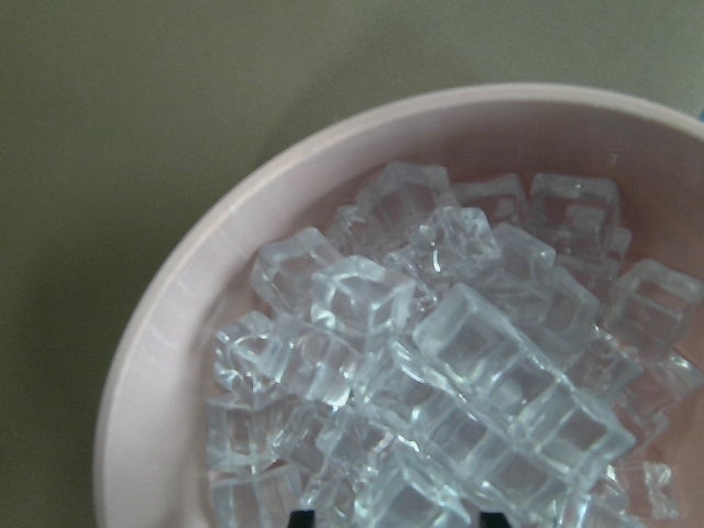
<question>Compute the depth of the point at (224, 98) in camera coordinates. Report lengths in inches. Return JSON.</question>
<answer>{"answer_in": 7.9}</answer>
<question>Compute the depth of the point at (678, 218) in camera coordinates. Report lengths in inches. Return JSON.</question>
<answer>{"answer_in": 5.9}</answer>
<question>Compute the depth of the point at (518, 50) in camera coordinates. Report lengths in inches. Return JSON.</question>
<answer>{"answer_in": 7.8}</answer>
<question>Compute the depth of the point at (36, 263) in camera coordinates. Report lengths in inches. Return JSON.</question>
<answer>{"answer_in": 8.3}</answer>
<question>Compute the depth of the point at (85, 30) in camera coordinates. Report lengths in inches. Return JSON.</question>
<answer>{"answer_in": 7.7}</answer>
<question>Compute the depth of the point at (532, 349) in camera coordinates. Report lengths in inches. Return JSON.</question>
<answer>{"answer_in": 6.3}</answer>
